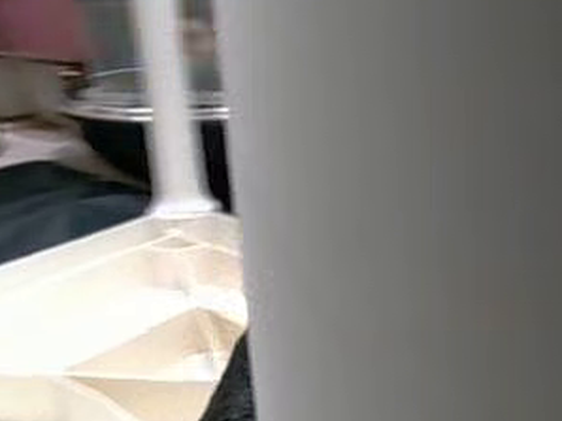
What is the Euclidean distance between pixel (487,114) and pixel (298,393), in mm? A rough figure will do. 29
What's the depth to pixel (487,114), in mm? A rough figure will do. 45
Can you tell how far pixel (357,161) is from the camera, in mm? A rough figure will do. 51
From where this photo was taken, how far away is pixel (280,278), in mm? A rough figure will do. 60
